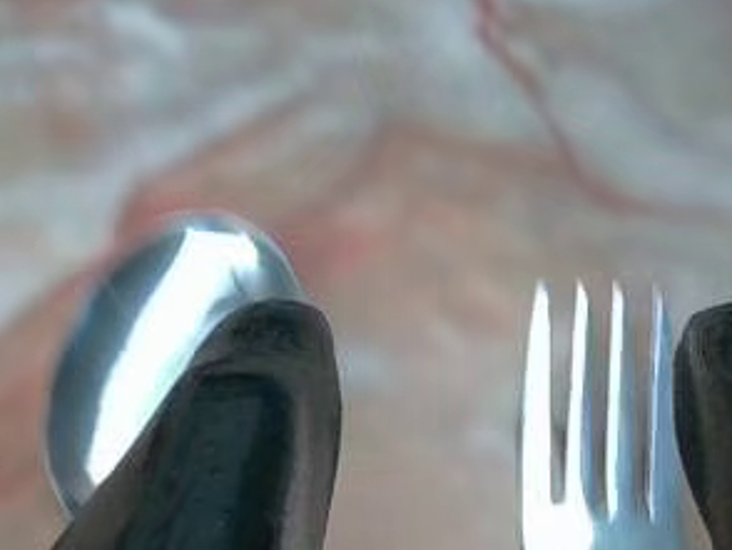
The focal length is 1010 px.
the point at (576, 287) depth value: 17.9 cm.
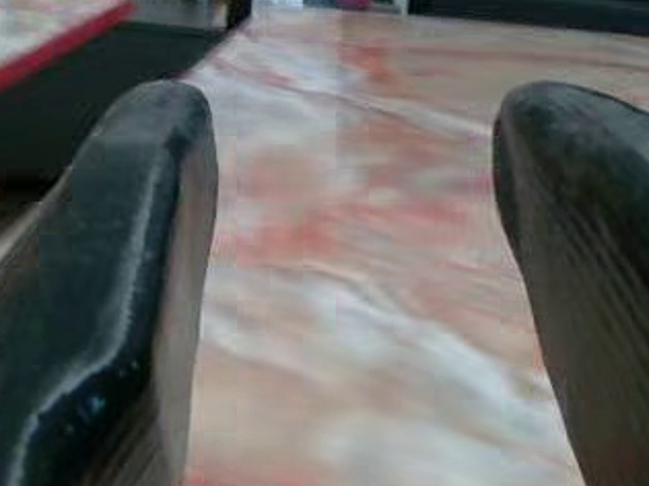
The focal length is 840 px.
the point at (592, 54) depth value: 79.0 cm.
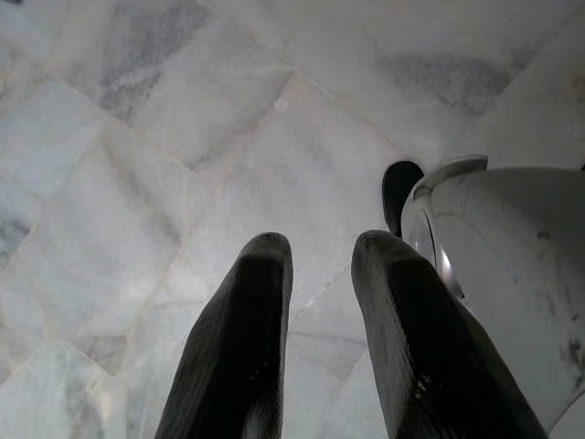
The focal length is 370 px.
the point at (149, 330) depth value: 72.6 cm.
